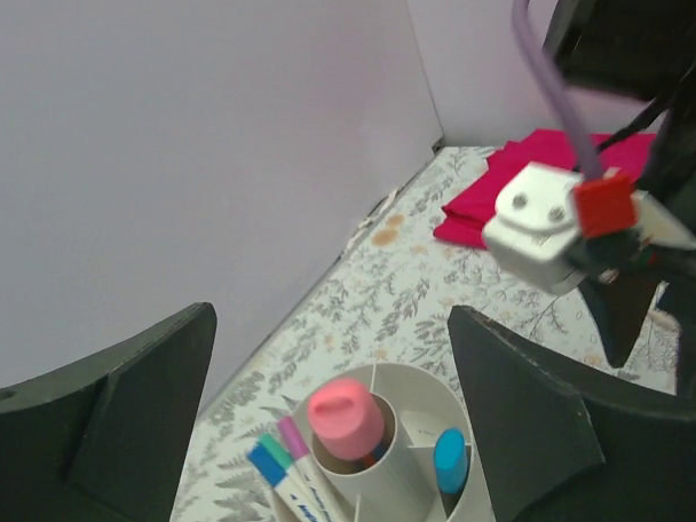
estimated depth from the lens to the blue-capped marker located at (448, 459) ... 10.0 inches.
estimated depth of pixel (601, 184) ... 6.2 inches.
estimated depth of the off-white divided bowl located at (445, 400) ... 13.3 inches.
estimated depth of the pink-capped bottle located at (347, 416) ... 10.6 inches.
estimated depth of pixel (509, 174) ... 25.1 inches.
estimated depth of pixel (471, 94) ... 30.0 inches.
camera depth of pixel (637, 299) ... 10.9 inches.
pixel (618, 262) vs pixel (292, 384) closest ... Pixel (618, 262).
